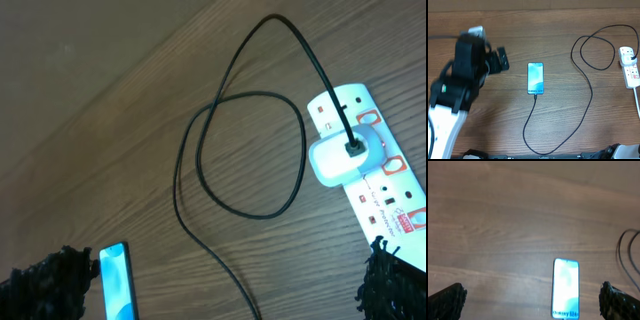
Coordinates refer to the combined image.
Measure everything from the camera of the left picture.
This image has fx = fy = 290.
the strip located at x=389, y=200 forward offset from the fingertips along the tool axis (centimeters): 16.8
jaw tip to the white adapter located at x=338, y=155 distance (centimeters): 21.8
the strip located at x=389, y=200 lateral position vs fingertips (centimeters): right: 15.5
